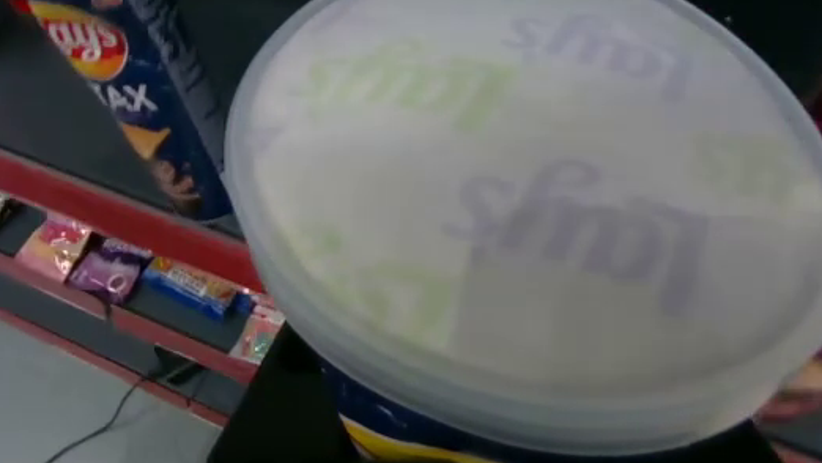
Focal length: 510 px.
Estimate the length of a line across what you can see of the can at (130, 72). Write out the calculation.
Actual span: about 6.1 cm
Endpoints: (98, 95), (186, 34)
Apparent span = sqrt((186 - 98)^2 + (95 - 34)^2) = 107 px
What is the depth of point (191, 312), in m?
0.806
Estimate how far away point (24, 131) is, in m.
0.460
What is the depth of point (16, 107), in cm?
47.8
